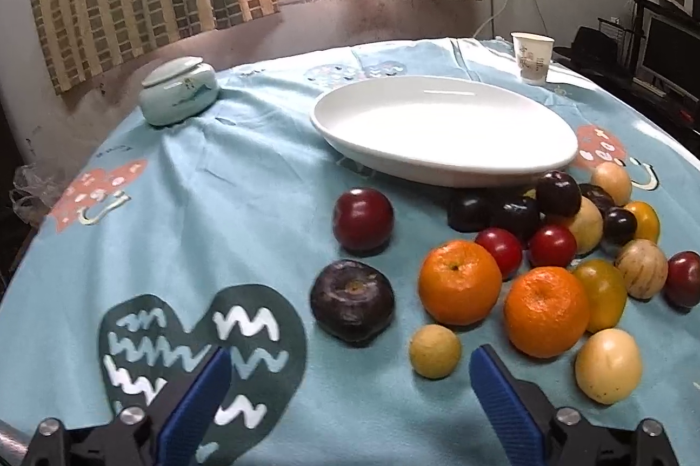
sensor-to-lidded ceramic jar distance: 40.3cm.
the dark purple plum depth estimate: 16.5cm.
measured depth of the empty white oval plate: 32.2cm.
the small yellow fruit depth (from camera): 14.2cm.
